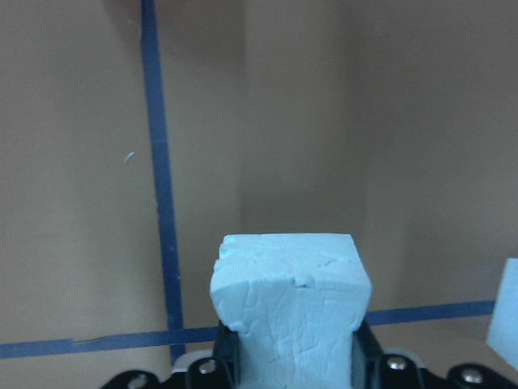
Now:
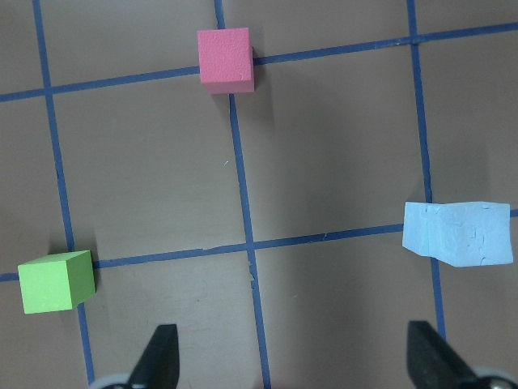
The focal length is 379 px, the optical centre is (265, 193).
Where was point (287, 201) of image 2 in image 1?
hidden
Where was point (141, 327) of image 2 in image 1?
out of view
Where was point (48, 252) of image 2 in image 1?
out of view
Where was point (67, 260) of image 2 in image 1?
out of view
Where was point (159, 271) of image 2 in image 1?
out of view
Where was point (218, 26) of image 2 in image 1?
out of view
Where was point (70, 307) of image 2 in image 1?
out of view
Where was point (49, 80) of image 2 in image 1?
out of view
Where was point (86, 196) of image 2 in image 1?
out of view
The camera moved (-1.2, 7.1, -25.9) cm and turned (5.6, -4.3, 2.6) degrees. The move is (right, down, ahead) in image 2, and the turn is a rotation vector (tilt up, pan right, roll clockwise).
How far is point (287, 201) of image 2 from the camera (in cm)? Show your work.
Same point in image 1: hidden, so can't triangulate
Depth ≈ 49.5 cm
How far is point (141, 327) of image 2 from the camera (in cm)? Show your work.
Same point in image 1: out of view, so can't triangulate
Depth ≈ 51.2 cm
